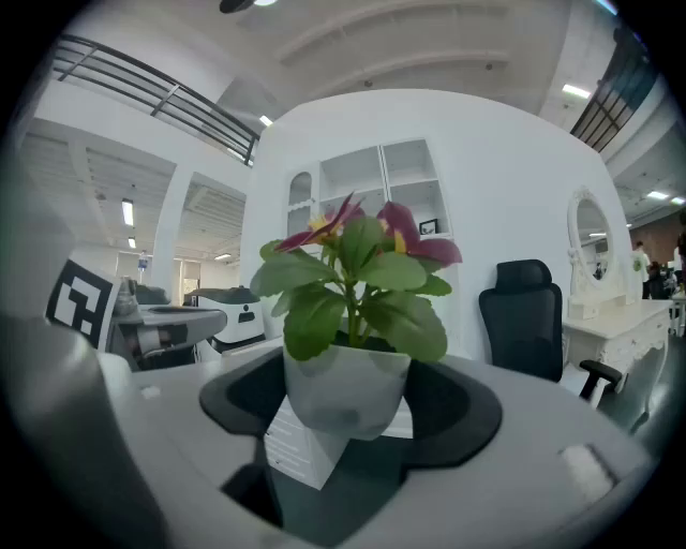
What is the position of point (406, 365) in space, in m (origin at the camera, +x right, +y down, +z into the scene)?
(0.031, 0.046, 0.071)

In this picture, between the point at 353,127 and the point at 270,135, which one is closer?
the point at 353,127

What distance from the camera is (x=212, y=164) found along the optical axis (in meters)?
1.426

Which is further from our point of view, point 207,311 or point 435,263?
point 207,311

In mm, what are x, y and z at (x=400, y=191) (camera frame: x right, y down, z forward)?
(307, -443, 815)

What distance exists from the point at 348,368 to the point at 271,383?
1.54 inches

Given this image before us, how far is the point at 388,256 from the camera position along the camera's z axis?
0.227 ft

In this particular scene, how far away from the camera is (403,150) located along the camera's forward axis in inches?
32.48

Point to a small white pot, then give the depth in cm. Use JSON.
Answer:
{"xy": [345, 391], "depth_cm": 6.6}

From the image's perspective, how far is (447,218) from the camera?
0.663 m

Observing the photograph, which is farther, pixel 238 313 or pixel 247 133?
pixel 247 133

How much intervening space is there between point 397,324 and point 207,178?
241.2cm

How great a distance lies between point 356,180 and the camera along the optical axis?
3.593 feet

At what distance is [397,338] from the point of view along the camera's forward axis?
6.1cm

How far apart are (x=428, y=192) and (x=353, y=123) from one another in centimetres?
108.6

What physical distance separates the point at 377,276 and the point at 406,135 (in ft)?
4.759

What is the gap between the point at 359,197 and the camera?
0.890 meters

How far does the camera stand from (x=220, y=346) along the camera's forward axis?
95.6cm
